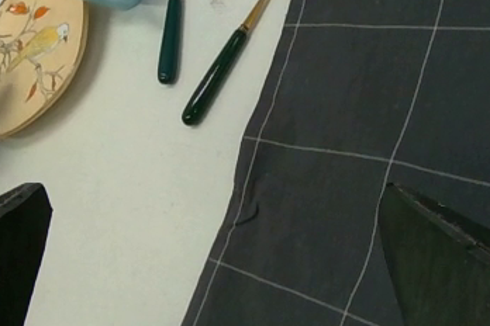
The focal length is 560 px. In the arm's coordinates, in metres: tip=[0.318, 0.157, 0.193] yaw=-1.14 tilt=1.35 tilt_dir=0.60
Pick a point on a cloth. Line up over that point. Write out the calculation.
Cloth: at (486, 77)
Where the gripper would land: (426, 282)
Gap right in the picture ≈ 0.049 m
Gap up in the picture ≈ 0.105 m
Picture right, in the arm's axes = (cos(yaw), sin(yaw)) = (cos(-1.14), sin(-1.14)) = (0.418, -0.909)
Picture up, in the arm's axes = (-sin(yaw), cos(yaw)) = (0.909, 0.418)
Move = gap right × picture right + gap up × picture up = 0.049 × (0.418, -0.909) + 0.105 × (0.909, 0.418) = (0.116, -0.001) m
Goal = tip + move = (0.318, 0.157) + (0.116, -0.001) = (0.434, 0.156) m
Distance to move = √(0.116² + (-0.001)²) = 0.116 m
Lined up already (within 0.02 m)? 0.116 ≥ 0.02, so no
